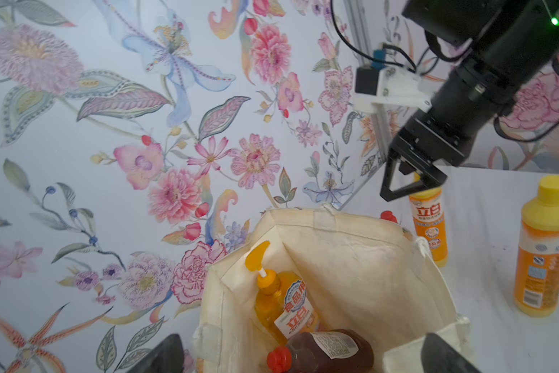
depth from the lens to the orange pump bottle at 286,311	15 inches.
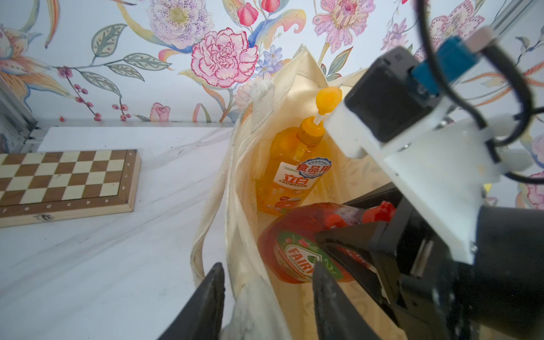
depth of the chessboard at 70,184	13 inches.
